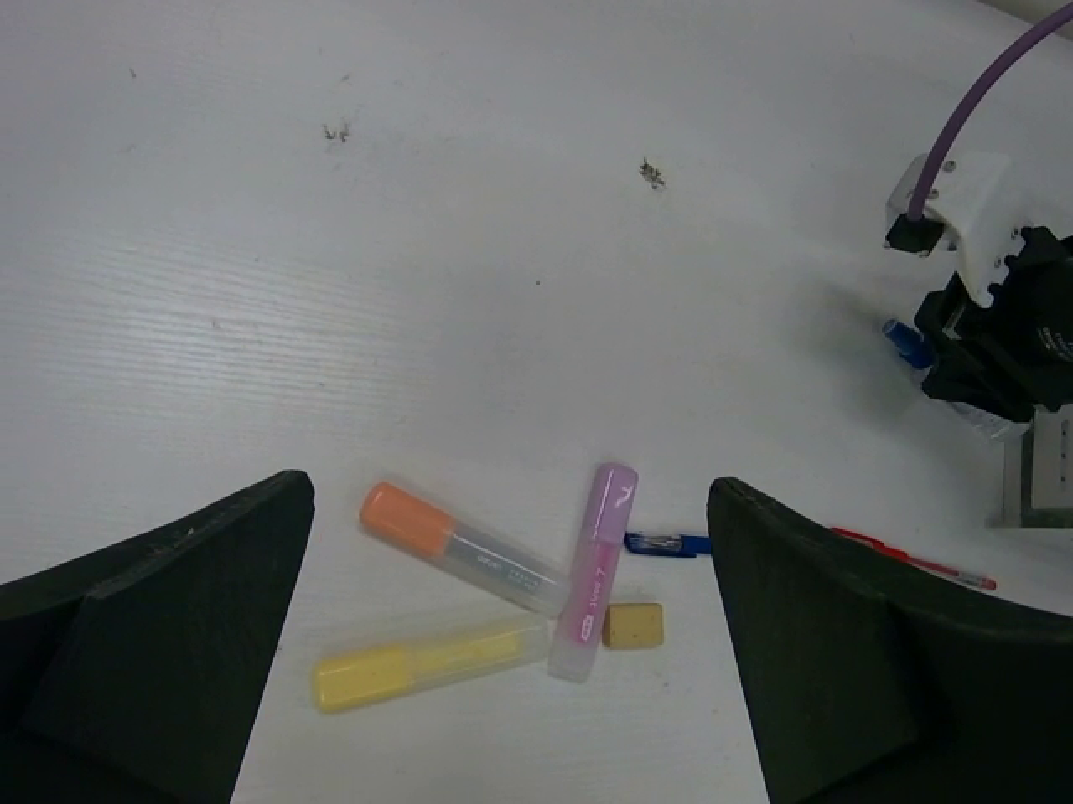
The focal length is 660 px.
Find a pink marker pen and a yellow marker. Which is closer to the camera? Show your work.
Pink marker pen: pixel (575, 644), depth ~ 34.5 cm
Yellow marker: pixel (399, 669), depth ~ 31.2 cm
Compare the depths: 31.2 < 34.5
Closer: yellow marker
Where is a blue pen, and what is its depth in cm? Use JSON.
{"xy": [679, 545], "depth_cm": 37.8}
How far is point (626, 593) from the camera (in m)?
0.37
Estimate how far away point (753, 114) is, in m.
0.47
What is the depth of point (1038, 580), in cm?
47.4
